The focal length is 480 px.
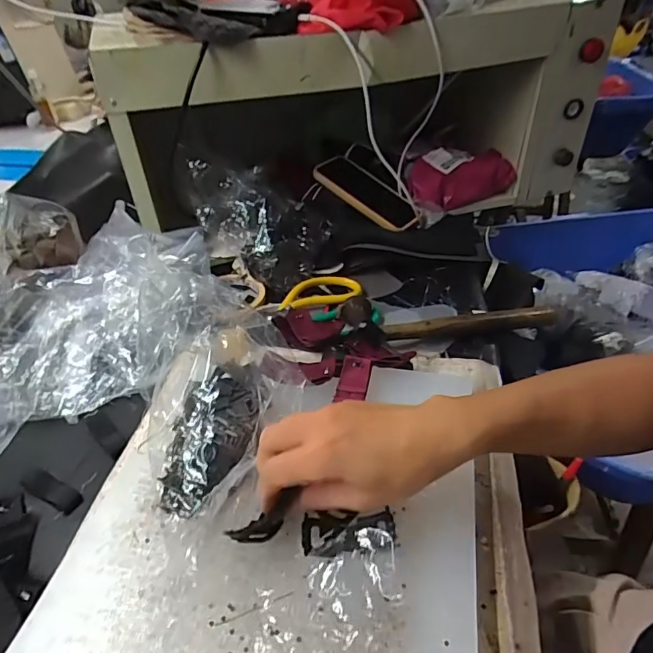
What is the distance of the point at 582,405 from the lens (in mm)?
328

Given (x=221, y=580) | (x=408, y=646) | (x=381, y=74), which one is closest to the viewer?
(x=408, y=646)

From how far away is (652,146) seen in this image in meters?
2.017

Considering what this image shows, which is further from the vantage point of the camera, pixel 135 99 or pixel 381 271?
pixel 381 271

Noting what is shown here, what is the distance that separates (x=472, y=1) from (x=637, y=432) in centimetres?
56.2

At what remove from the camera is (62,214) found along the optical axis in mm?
529

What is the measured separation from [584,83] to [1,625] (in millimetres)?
862

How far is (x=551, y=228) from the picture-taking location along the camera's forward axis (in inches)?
37.20

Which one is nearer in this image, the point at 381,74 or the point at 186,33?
the point at 186,33

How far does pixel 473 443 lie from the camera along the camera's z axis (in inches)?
11.60

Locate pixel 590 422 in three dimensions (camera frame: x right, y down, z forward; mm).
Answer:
(181, 65, 331)

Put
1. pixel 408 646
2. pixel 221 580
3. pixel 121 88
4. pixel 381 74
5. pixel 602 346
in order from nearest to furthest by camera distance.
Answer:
pixel 408 646 < pixel 221 580 < pixel 121 88 < pixel 381 74 < pixel 602 346

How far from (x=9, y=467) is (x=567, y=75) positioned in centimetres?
81.2

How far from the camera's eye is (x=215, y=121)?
677 mm

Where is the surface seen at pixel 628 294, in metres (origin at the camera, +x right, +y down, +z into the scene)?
(0.473, -0.050, 0.759)

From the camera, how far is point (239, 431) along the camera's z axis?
358 millimetres

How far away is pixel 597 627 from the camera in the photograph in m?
0.372

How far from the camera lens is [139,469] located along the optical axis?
365 millimetres

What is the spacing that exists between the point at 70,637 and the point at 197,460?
116mm

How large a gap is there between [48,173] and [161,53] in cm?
38.7

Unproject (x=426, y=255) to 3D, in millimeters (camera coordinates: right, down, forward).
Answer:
(130, -94, 635)

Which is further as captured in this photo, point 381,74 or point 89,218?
point 89,218

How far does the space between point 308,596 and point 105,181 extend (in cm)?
73.6
